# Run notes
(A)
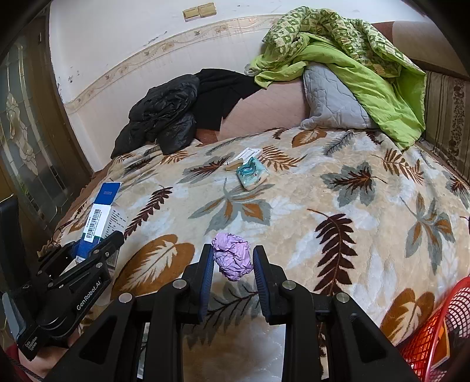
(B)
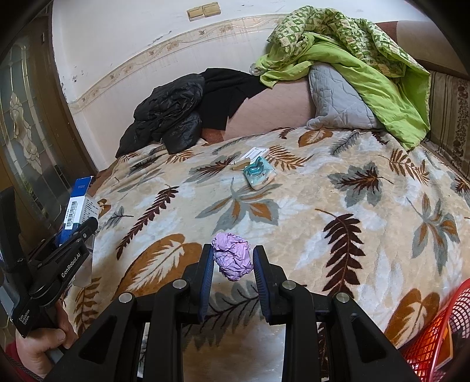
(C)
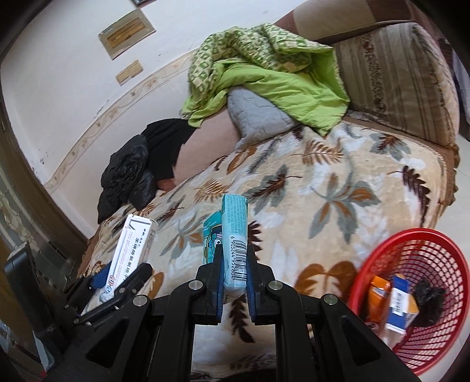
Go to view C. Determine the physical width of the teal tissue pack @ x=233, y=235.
The breadth of the teal tissue pack @ x=233, y=235 is about 1.6 centimetres.
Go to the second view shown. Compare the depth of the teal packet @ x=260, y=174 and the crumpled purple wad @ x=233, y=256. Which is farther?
From the camera's viewpoint, the farther of the teal packet @ x=260, y=174 and the crumpled purple wad @ x=233, y=256 is the teal packet.
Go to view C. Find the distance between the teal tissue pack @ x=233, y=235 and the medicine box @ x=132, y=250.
The distance of the teal tissue pack @ x=233, y=235 from the medicine box @ x=132, y=250 is about 13.4 centimetres.
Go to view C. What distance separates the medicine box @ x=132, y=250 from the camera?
Along the camera's viewing axis, the medicine box @ x=132, y=250 is 17.9 centimetres out.
